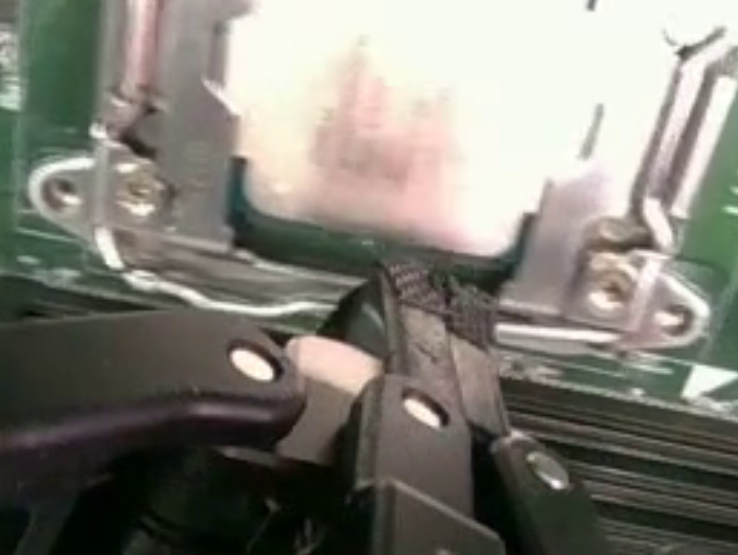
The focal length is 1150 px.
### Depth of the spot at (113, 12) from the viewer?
15.4 centimetres

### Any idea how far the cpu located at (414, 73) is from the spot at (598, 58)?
2.4 centimetres

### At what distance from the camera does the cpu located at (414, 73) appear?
15.2 centimetres

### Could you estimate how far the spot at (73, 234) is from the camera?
17.4 centimetres

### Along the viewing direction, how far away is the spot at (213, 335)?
11.2 centimetres

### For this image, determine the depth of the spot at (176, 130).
15.9 centimetres

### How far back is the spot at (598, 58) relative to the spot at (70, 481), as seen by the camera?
6.0 centimetres

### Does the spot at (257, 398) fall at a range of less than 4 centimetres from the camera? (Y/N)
N

